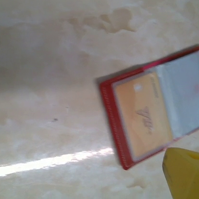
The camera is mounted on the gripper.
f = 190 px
Query: Given the gripper's current pointing direction, how far ahead of the fingertips is the orange card at pixel (142,116)? I need it in mm.
Result: About 107 millimeters
Query: With a tolerance of 50 millimeters, is the gripper pointed at the orange card at pixel (142,116)?
Result: No
Query: Please tell me the depth of the bluish-grey card at pixel (190,90) as seen from the camera. I need it in mm.
Result: About 233 millimeters
Query: Which way to the bluish-grey card at pixel (190,90) from the tool tip, left or right?
Result: Right
